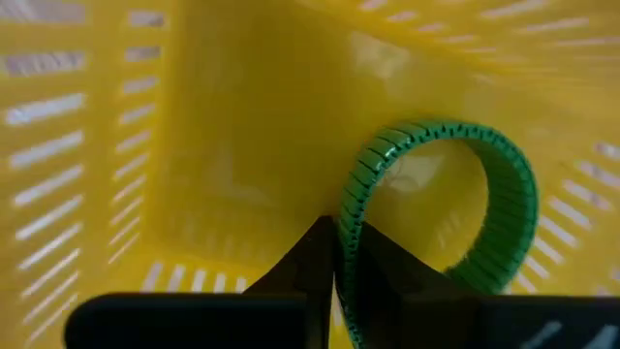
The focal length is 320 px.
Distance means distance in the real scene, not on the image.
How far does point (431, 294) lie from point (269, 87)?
0.07m

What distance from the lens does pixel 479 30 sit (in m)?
0.09

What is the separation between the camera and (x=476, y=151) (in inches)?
4.05

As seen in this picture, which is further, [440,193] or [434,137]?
[440,193]

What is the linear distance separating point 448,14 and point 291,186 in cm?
6.7

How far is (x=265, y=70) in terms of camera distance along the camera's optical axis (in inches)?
3.48

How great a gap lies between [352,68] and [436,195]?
0.177ft

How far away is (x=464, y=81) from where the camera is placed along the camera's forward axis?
0.09m

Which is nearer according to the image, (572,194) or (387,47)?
(387,47)

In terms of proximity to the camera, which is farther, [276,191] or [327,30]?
[276,191]

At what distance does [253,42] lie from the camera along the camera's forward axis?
0.278 ft

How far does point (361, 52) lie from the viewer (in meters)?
0.09

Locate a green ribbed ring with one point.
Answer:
(504,184)

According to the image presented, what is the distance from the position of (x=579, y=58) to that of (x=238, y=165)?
4.28 inches

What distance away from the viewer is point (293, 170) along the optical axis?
10.3 cm

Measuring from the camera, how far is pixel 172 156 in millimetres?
98

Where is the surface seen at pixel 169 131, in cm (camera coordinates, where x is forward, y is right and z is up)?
(9.4, -4.3, 1.4)

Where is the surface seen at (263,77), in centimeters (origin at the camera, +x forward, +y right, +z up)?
(8.9, -1.4, 2.8)
